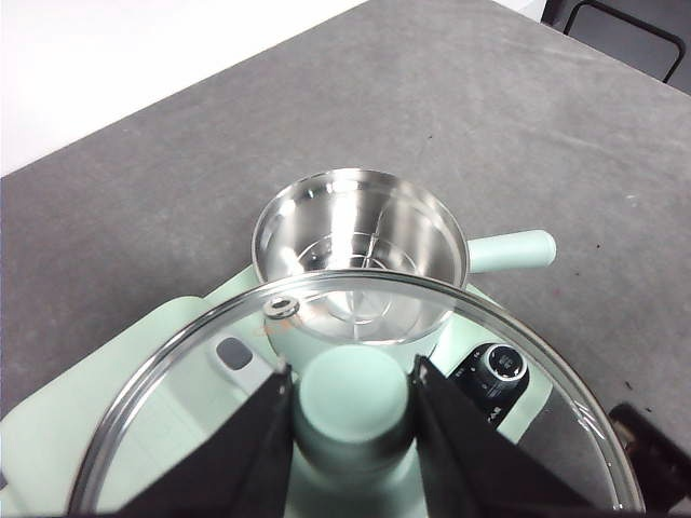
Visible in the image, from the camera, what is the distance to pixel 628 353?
476 millimetres

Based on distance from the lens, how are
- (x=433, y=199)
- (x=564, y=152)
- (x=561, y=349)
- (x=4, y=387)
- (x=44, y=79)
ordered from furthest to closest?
(x=564, y=152) > (x=44, y=79) > (x=561, y=349) > (x=4, y=387) > (x=433, y=199)

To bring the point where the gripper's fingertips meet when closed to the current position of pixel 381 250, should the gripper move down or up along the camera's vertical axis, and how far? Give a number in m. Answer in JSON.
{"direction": "up", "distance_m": 0.037}

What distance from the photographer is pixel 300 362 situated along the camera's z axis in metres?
0.175

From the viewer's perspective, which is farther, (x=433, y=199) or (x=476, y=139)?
(x=476, y=139)

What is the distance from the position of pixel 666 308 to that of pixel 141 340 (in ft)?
1.644

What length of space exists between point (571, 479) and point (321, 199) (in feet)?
1.003

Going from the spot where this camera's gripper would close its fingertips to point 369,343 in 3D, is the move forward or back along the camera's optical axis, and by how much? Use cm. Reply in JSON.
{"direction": "forward", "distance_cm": 6.7}

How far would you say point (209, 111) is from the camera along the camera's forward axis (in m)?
0.633

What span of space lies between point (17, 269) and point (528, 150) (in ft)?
1.948

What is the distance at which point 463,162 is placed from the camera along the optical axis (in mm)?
615

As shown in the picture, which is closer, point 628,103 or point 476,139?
point 476,139

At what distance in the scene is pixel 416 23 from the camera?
2.615ft

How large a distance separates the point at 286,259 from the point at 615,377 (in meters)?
0.327

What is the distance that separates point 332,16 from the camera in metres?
0.786

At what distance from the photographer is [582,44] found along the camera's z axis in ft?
2.597

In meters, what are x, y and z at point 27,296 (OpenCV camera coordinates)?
(-0.306, 0.035, 0.462)

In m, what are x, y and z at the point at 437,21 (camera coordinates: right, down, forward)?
(0.137, -0.389, 0.804)

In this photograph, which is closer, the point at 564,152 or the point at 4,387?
the point at 4,387

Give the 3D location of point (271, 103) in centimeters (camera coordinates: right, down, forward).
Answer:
(-10.9, -20.8, 65.3)

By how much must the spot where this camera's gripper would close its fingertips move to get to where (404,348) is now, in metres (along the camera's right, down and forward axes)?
(0.020, 0.007, 0.079)

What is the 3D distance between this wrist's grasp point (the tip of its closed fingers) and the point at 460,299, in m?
0.073

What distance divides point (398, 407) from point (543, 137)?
62.8 cm

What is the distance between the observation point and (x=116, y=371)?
1.122ft

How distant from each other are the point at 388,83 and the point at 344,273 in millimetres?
574

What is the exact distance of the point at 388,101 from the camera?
675mm

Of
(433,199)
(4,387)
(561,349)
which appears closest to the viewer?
(433,199)
